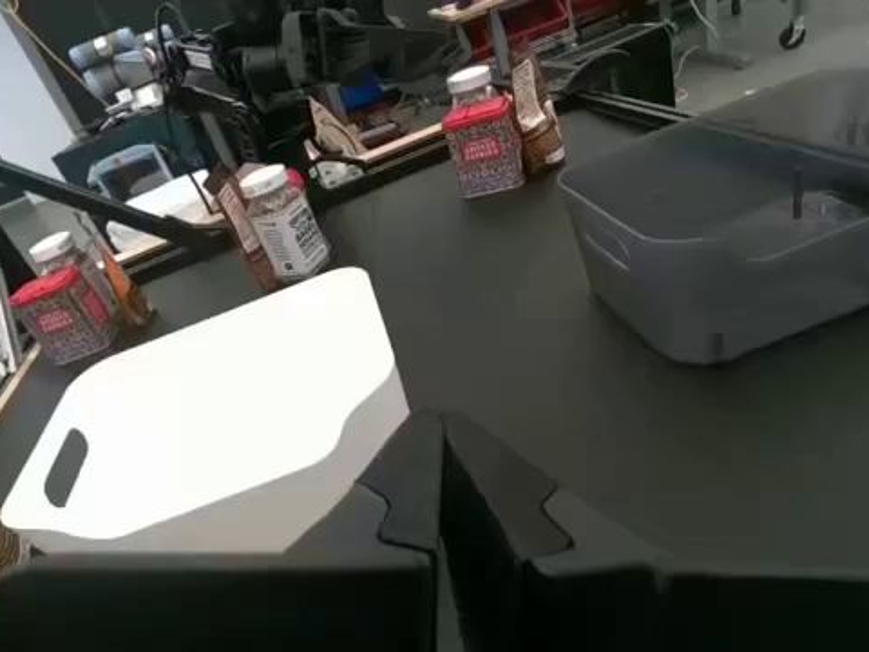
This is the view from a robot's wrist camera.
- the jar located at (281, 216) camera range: 521 mm
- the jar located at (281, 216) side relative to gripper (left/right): left
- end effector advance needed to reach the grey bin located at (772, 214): 311 mm
